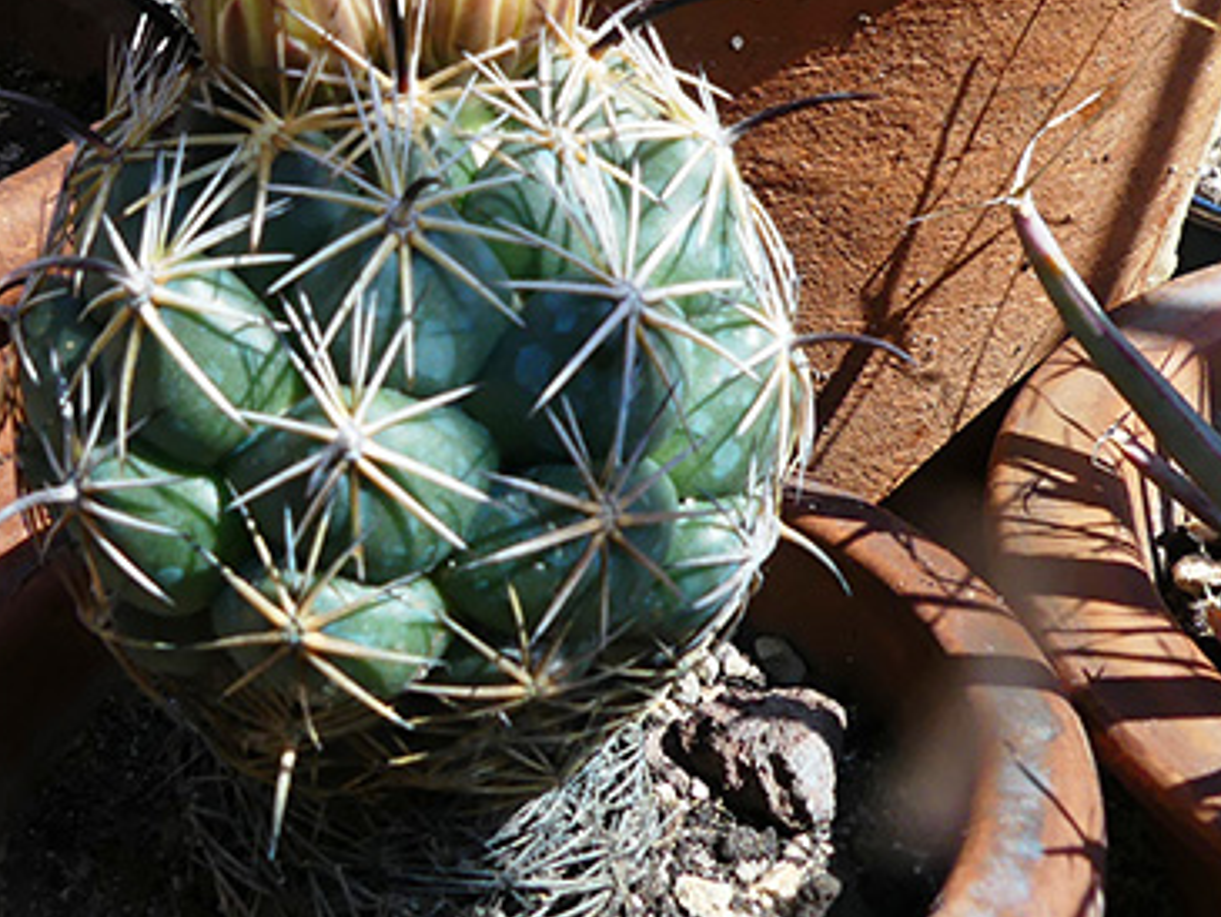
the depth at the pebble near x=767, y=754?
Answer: 0.305 m
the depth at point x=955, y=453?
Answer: 0.379 m
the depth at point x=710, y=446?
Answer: 0.247 m
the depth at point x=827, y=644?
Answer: 0.319 m
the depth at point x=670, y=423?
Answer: 0.243 m
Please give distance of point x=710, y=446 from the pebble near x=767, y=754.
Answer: 0.073 m
